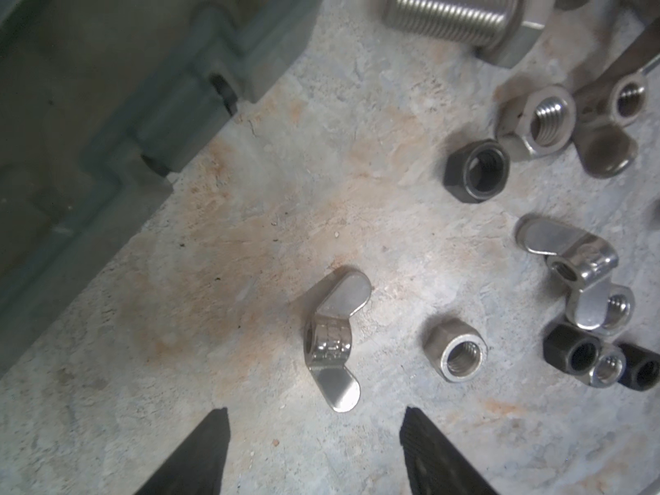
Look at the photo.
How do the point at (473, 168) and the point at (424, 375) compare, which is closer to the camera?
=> the point at (473, 168)
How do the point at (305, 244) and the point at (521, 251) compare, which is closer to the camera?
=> the point at (305, 244)
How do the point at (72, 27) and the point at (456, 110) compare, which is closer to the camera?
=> the point at (72, 27)
